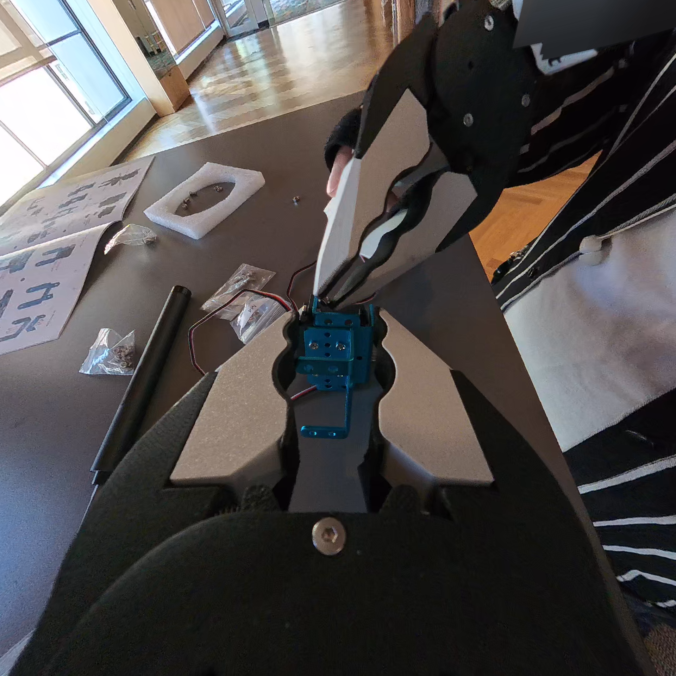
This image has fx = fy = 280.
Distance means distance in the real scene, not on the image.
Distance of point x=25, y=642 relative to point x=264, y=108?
186.1 inches

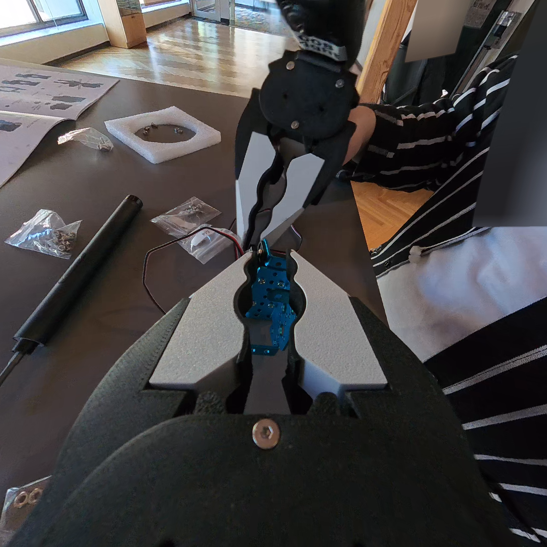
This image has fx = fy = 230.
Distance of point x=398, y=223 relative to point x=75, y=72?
85.1 inches

